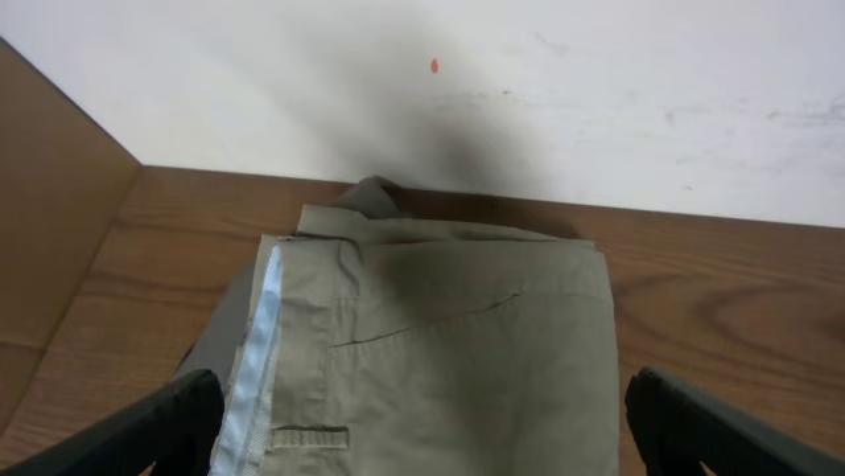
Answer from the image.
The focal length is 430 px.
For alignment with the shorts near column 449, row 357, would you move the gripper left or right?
right
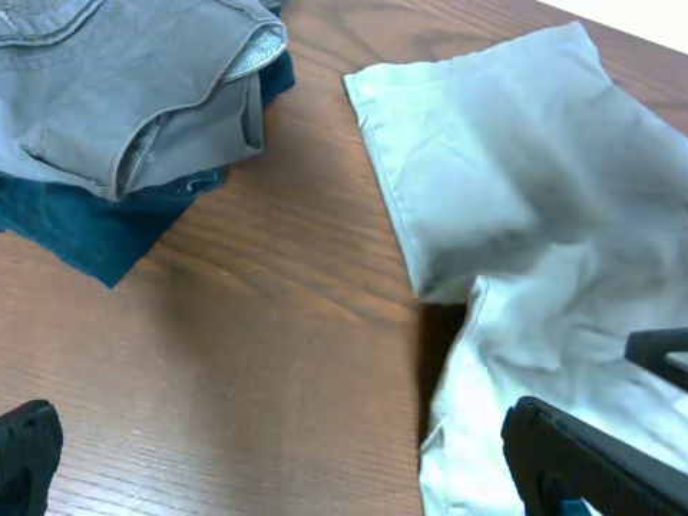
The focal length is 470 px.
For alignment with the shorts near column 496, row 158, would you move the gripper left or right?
right
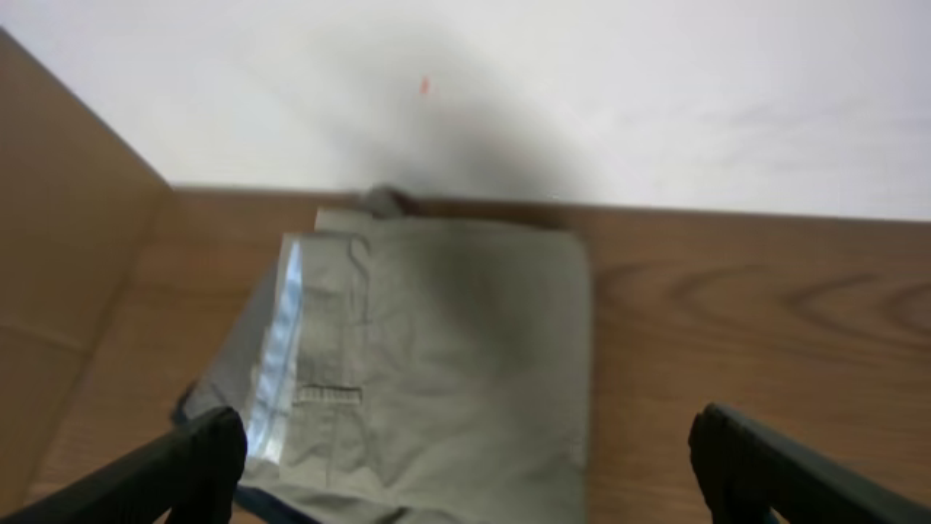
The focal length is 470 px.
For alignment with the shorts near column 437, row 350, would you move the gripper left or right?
left
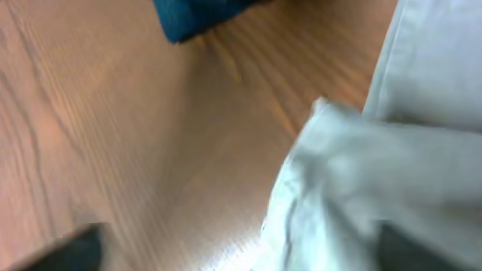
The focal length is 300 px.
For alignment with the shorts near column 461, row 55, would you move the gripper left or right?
right
